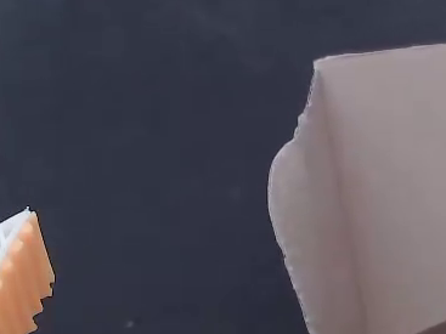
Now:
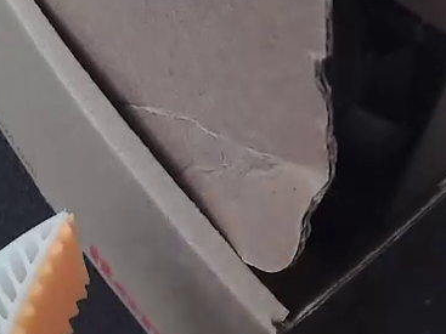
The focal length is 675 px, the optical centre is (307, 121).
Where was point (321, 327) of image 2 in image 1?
out of view
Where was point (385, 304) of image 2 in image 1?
out of view
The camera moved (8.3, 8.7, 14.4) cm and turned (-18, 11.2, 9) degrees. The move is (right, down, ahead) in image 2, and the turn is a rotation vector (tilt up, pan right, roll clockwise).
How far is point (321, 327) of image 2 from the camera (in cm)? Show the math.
In image 1: out of view, so can't triangulate
Depth by eye ≈ 21.2 cm
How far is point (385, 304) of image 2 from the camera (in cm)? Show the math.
In image 1: out of view, so can't triangulate
Depth by eye ≈ 22.4 cm
